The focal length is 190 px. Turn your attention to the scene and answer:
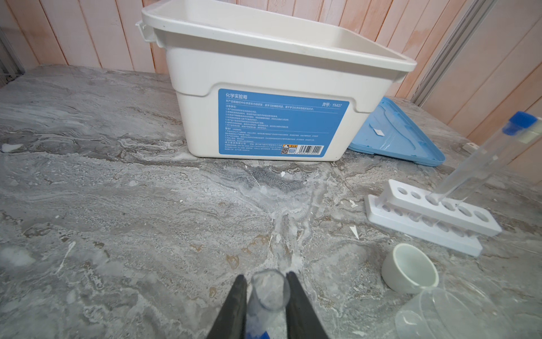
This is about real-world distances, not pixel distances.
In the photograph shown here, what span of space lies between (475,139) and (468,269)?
57.1 centimetres

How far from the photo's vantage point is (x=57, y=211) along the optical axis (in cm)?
21.3

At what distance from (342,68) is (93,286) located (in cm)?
33.4

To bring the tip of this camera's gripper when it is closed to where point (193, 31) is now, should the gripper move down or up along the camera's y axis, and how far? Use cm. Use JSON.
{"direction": "up", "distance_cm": 17.5}

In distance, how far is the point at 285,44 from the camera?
0.194m

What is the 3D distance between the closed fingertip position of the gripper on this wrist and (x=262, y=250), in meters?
0.132

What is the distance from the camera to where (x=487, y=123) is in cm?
57.2

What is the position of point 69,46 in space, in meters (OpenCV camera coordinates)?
(-0.448, -0.274, 0.433)

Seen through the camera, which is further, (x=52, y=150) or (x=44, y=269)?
(x=52, y=150)

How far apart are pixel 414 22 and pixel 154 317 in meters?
0.875

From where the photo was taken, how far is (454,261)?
0.841 ft

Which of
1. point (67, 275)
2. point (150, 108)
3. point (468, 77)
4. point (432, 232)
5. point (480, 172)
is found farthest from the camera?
point (468, 77)

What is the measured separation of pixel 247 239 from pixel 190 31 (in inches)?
8.23

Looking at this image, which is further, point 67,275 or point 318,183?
point 318,183

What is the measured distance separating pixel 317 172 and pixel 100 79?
0.516 metres

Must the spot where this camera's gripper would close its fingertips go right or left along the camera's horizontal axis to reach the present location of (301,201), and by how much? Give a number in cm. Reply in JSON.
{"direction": "right", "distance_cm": 5.4}

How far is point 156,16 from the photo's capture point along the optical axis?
170mm

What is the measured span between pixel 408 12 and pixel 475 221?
603 mm

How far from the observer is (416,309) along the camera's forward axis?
20.3 cm

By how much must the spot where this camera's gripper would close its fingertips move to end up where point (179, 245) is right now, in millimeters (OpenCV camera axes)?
(-94, 22, 116)

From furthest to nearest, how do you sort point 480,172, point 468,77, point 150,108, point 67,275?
point 468,77, point 150,108, point 480,172, point 67,275

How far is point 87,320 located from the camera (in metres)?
0.156

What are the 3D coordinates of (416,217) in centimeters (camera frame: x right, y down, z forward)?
(20.7, 5.5, 26.0)

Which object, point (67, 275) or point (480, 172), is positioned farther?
point (480, 172)

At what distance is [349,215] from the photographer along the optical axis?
280mm

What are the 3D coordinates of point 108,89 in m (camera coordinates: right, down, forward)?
(-0.336, -0.171, 0.407)

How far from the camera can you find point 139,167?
0.903ft
